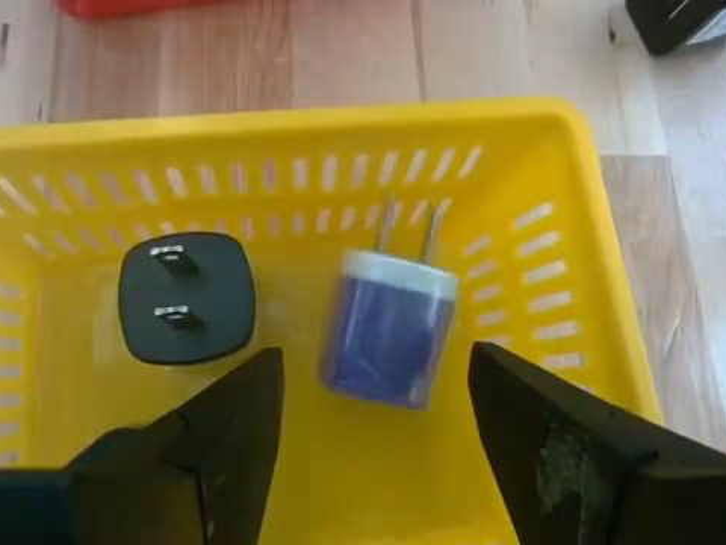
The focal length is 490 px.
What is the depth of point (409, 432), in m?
0.142
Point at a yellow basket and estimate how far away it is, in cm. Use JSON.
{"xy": [3, 212], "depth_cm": 11.1}
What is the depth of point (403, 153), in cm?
10.8
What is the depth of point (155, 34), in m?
0.164
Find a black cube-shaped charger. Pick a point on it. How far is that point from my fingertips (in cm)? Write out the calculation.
Where the fingertips would meet: at (382, 362), depth: about 11.0 cm
Black cube-shaped charger: at (188, 300), depth: about 10.7 cm
Ahead = object depth - fingertip depth = 10.7 - 11.0 = -0.3 cm
Right of the fingertips: about -4.3 cm
Down from the fingertips: about -1.4 cm
Straight-line distance = sqrt(ahead^2 + right^2 + down^2) = sqrt((-0.3)^2 + (-4.3)^2 + (-1.4)^2) = 4.5 cm
